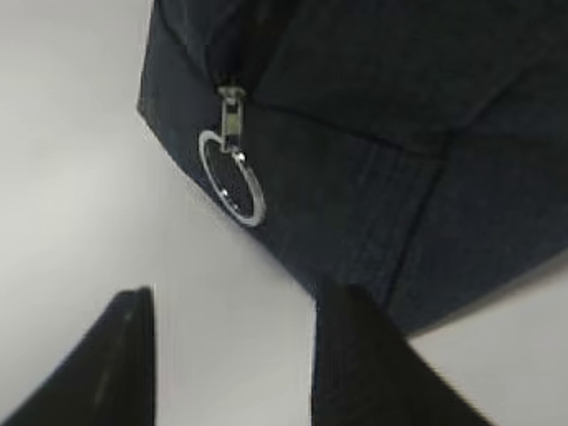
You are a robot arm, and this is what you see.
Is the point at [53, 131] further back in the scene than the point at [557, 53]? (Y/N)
Y

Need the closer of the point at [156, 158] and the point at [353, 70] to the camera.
the point at [353, 70]

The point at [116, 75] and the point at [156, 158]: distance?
~49 millimeters

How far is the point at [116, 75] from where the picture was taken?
~338 millimeters

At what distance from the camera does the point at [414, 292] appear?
~244 millimeters

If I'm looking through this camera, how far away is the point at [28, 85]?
~332 millimeters

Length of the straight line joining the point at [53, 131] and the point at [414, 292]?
~160 millimeters

